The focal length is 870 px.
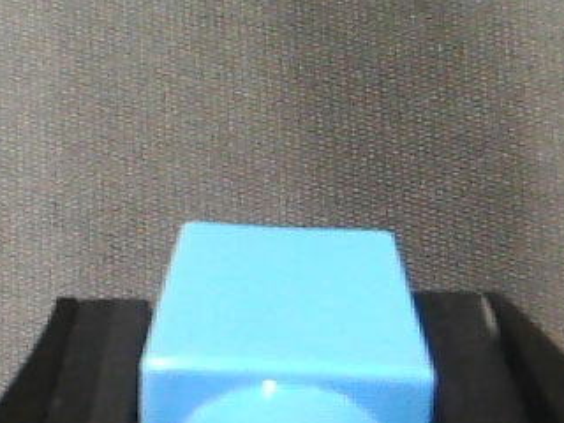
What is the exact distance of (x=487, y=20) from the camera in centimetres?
24.9

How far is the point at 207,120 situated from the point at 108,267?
5.2 centimetres

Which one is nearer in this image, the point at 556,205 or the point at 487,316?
the point at 487,316

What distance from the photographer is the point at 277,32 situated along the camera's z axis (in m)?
0.254

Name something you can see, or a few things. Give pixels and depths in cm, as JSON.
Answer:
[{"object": "block", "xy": [286, 348], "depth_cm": 8.7}]

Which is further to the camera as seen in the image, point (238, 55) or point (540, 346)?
point (238, 55)

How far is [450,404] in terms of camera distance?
9.0 cm

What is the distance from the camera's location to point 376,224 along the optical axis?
254 mm

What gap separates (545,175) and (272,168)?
0.078 metres

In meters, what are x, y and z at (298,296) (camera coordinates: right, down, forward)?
(0.002, 0.009, 0.096)

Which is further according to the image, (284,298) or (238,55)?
(238,55)

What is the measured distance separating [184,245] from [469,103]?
16.4 cm

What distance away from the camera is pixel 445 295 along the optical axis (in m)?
0.109

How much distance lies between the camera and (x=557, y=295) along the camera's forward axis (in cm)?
25.1

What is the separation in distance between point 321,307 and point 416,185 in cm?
16.4

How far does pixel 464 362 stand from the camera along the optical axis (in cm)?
9.7

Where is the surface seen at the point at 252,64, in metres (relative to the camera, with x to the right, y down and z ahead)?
(-0.009, -0.043, 0.255)

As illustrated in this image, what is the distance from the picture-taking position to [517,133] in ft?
0.821
